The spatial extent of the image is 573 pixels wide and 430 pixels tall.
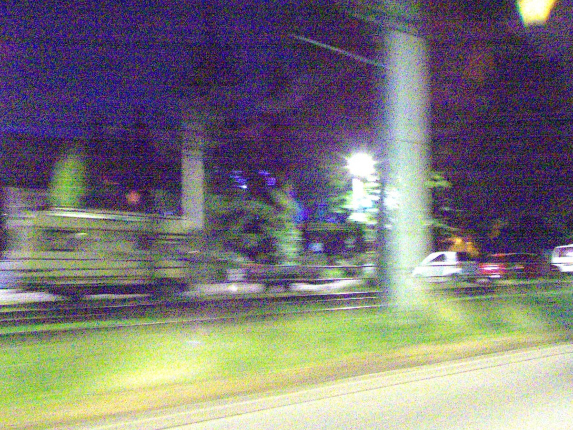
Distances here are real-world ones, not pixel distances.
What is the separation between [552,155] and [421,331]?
118 feet

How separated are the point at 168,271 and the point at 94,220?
8.98 feet

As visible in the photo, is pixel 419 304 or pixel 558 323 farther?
pixel 558 323

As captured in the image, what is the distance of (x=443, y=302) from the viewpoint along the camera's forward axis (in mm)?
7022

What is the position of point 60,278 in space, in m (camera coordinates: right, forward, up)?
(-6.28, 12.85, -1.69)

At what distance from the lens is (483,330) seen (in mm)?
6882

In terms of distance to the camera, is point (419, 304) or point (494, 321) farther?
point (494, 321)

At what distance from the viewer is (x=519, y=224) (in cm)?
3523

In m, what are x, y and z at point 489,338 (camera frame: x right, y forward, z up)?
(2.80, 6.42, -1.64)

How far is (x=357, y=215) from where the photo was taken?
85.7 feet

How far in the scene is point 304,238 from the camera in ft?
115

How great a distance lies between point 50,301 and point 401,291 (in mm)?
9230

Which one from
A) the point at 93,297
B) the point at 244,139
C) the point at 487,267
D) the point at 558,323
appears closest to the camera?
the point at 558,323

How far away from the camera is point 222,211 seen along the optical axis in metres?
22.0

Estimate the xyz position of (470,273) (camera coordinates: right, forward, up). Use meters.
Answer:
(8.43, 21.49, -2.57)

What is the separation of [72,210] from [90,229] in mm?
693

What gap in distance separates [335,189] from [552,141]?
18128 millimetres

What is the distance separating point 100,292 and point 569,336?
42.4 ft

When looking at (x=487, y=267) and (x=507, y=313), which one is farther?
(x=487, y=267)

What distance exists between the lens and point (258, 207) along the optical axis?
23285 millimetres

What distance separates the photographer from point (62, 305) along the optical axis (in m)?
10.9

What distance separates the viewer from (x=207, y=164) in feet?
71.4

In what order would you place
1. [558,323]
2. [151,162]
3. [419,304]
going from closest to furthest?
1. [419,304]
2. [558,323]
3. [151,162]
